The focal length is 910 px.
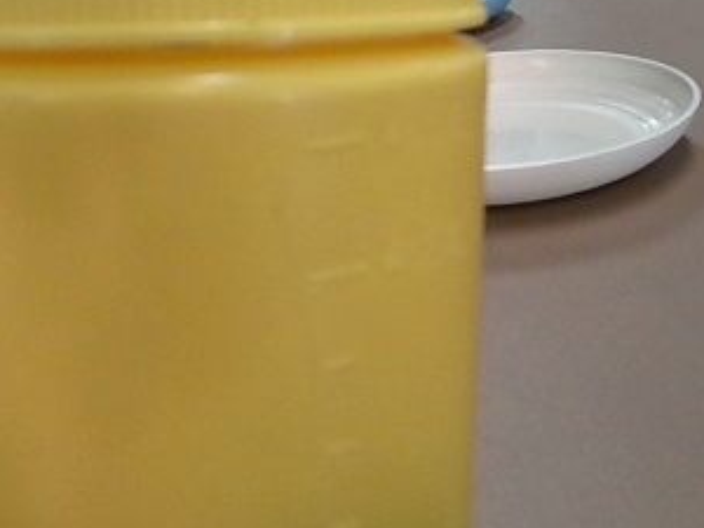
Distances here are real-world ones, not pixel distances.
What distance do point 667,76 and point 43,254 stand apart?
44.9 cm

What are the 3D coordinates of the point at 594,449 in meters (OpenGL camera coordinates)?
(0.065, -0.049, -0.251)

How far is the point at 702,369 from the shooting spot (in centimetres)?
27.8

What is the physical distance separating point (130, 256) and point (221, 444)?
18 millimetres

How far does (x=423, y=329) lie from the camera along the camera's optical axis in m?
0.083

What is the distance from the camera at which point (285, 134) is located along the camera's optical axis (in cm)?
7.1

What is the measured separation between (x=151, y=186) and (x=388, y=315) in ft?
0.079

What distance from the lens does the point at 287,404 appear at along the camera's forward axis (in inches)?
3.05

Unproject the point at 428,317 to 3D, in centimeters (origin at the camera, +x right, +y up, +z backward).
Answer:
(0.7, -0.5, -8.4)

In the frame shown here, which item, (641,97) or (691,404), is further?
(641,97)

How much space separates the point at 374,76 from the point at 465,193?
16 millimetres

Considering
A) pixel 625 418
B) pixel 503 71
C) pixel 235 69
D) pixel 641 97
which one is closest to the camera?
pixel 235 69

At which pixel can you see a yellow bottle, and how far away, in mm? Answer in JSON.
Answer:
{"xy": [181, 191], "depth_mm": 70}

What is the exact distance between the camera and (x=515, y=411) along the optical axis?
27.0 centimetres

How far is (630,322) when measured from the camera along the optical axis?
30.6cm

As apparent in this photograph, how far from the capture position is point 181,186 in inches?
2.73

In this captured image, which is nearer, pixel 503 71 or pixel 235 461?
pixel 235 461

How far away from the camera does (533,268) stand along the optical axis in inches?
13.72
